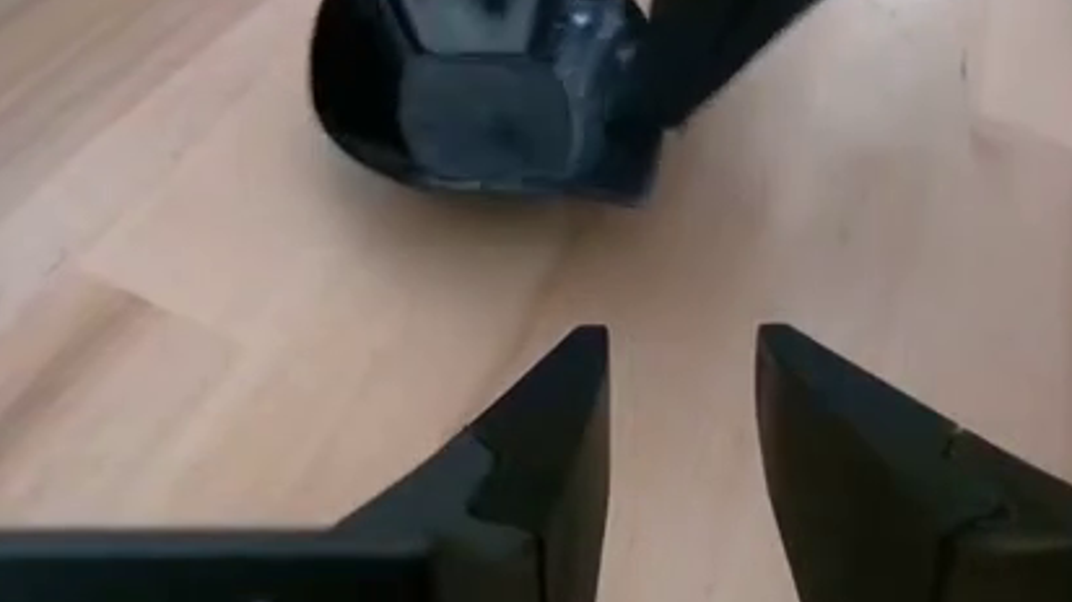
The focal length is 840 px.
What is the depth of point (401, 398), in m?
0.177
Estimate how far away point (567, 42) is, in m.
0.207
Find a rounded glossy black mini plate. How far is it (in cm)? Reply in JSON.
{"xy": [471, 66], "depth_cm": 19.4}
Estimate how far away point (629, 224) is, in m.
0.213
